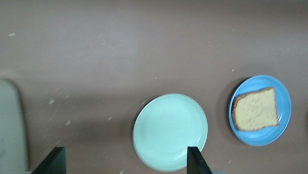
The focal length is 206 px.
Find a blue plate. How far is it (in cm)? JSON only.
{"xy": [286, 103], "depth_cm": 59.8}
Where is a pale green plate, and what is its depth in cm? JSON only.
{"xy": [170, 132], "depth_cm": 54.3}
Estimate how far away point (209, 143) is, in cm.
57.3
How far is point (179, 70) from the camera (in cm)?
55.0
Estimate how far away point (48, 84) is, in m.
0.491
